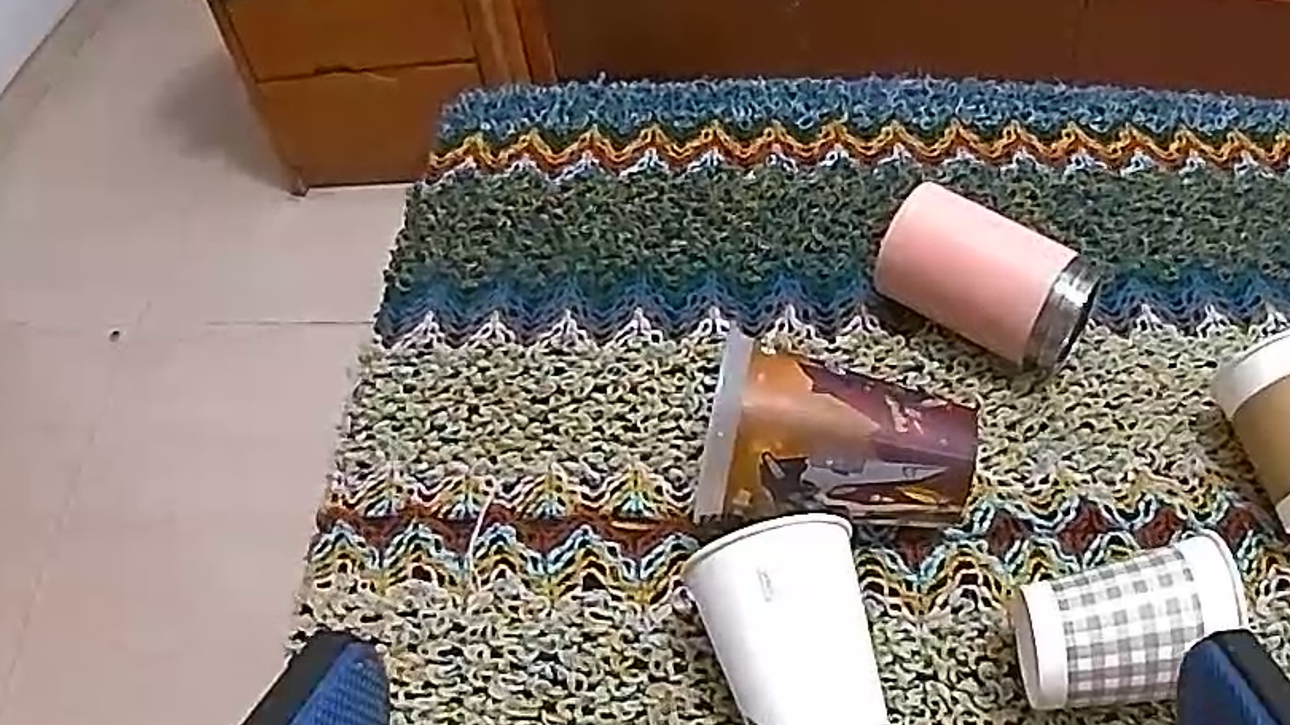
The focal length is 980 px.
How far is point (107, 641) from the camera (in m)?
1.075
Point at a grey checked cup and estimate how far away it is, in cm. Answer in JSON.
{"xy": [1121, 617], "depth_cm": 35.2}
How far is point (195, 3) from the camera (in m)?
2.009
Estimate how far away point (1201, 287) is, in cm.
52.9
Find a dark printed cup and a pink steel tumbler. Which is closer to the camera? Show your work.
Dark printed cup: at (838, 435), depth: about 40.1 cm
Pink steel tumbler: at (985, 271), depth: about 46.7 cm
Compare the depths: 40.1 < 46.7
Closer to the camera: dark printed cup
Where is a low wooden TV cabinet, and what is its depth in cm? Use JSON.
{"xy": [1010, 16], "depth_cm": 137.3}
